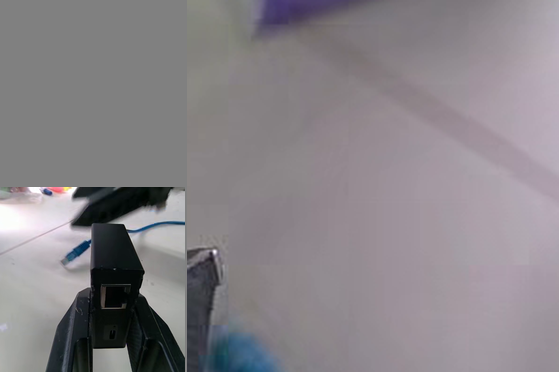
[request] i need the depth for pixel (533,170)
[reply] approximately 191 mm
[request] What's the range from the camera to pixel (390,81)?
[reply] approximately 204 mm
[request] Estimate the distance between the camera and pixel (495,142).
[reply] approximately 195 mm
[request] How far back from the lens is pixel (253,8)?
[reply] approximately 207 mm
[request] distance pixel (533,170) and pixel (253,8)
[reply] approximately 88 mm
